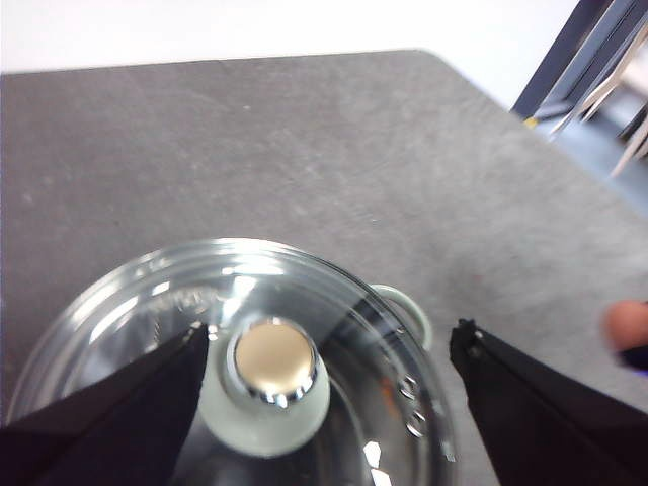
How far are the fingers' ends from the lid @ (132, 314) in inches? A rough figure will do. Return JSON.
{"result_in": 8}

